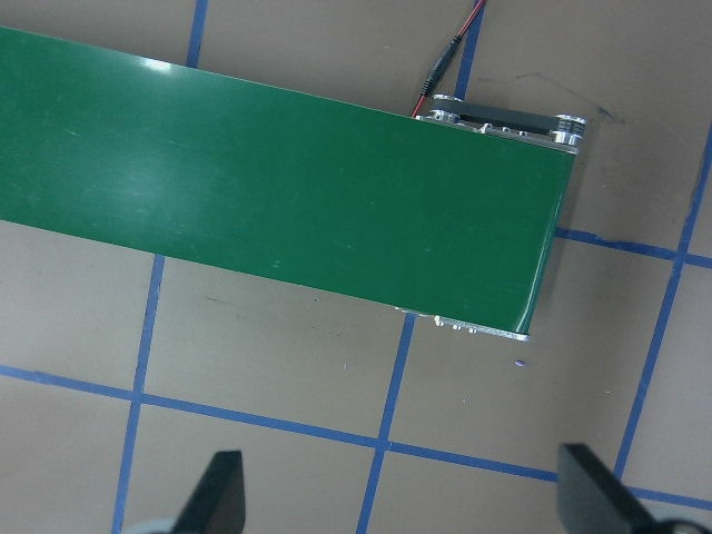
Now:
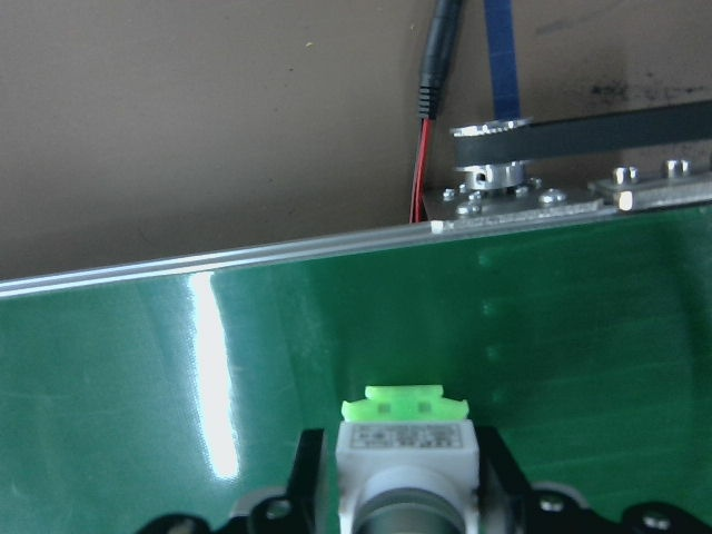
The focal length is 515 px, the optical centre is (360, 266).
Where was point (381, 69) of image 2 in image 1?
[412, 68]
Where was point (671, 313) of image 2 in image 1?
[488, 177]
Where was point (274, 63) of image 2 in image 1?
[369, 49]
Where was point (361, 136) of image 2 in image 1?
[393, 92]
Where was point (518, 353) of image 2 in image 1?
[431, 174]
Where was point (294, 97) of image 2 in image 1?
[372, 65]
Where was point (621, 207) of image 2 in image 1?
[481, 131]
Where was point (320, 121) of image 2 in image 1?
[379, 80]
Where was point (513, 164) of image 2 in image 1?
[452, 114]
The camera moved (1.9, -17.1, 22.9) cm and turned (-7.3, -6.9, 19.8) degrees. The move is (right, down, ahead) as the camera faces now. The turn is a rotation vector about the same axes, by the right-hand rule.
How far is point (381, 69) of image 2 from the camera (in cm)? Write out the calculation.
Match in image 1: (412, 68)
Lens distortion: small
Corrected for the turn = (412, 68) rotated by (7.3, 6.9, -19.8) degrees = (392, -31)
Parallax in y = -31 - 69 = -100 px
Pixels from centre = -31 - 266 = -297 px
Depth = (focal length * move down - pixels from centre * move ahead) / parallax = (515 * (-17.1) - (-297) * 22.9) / (-100) = (-8806.5 - (-6801.3)) / (-100) = -2005.2 / (-100) = 20.1 cm
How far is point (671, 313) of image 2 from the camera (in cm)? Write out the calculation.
Match in image 1: (488, 177)
Lens distortion: small
Corrected for the turn = (488, 177) rotated by (7.3, 6.9, -19.8) degrees = (508, 52)
Parallax in y = 52 - 313 = -261 px
Pixels from centre = 52 - 266 = -214 px
Depth = (focal length * move down - pixels from centre * move ahead) / parallax = (515 * (-17.1) - (-214) * 22.9) / (-261) = (-8806.5 - (-4900.6)) / (-261) = -3905.9 / (-261) = 15.0 cm
